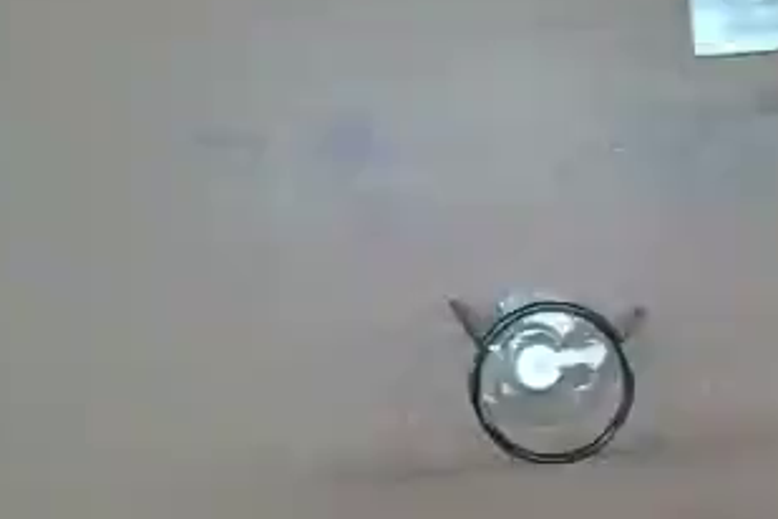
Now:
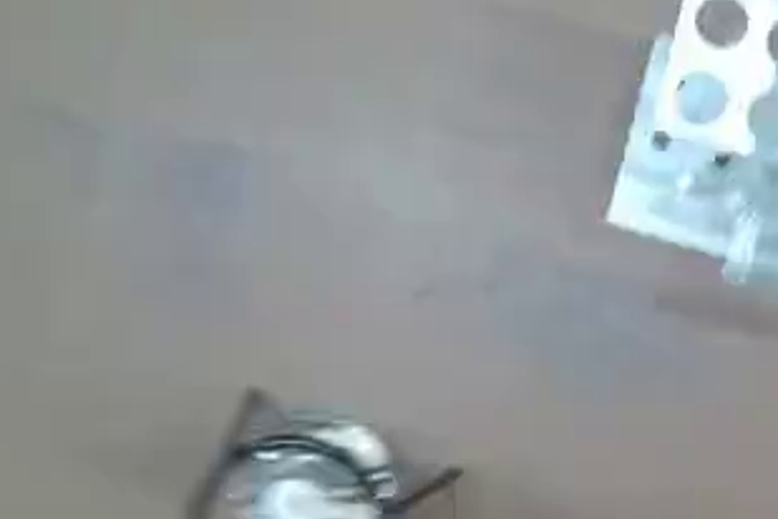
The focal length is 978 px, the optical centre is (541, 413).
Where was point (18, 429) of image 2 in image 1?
[282, 399]
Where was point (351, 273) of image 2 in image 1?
[498, 177]
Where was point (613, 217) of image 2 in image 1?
[700, 49]
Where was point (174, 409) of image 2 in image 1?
[397, 340]
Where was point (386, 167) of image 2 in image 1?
[496, 78]
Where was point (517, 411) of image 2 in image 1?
[673, 243]
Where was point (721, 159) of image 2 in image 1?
out of view
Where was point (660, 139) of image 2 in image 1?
out of view
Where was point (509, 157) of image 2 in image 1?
[595, 30]
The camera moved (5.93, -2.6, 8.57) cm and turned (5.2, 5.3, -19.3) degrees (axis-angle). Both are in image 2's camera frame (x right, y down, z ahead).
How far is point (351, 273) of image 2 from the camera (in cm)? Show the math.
Match in image 1: (498, 177)
Lens distortion: small
Corrected for the turn = (498, 177) rotated by (-5.2, -5.3, 19.3) degrees = (475, 251)
Shift in x = 475 - 351 = 124 px
Pixels from centre = 475 - 541 = -66 px
Depth = (focal length · move right - pixels from centre · move ahead) / shift = (978 · 5.93 - (-66) · 8.57) / 124 = (5799.54 - (-565.62)) / 124 = 6365.16 / 124 = 51.3 cm
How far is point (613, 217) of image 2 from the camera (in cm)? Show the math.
Match in image 1: (700, 49)
Lens distortion: small
Corrected for the turn = (700, 49) rotated by (-5.2, -5.3, 19.3) degrees = (699, 205)
Shift in x = 699 - 613 = 86 px
Pixels from centre = 699 - 541 = 158 px
Depth = (focal length · move right - pixels from centre · move ahead) / shift = (978 · 5.93 - 158 · 8.57) / 86 = (5799.54 - 1354.06) / 86 = 4445.48 / 86 = 51.7 cm
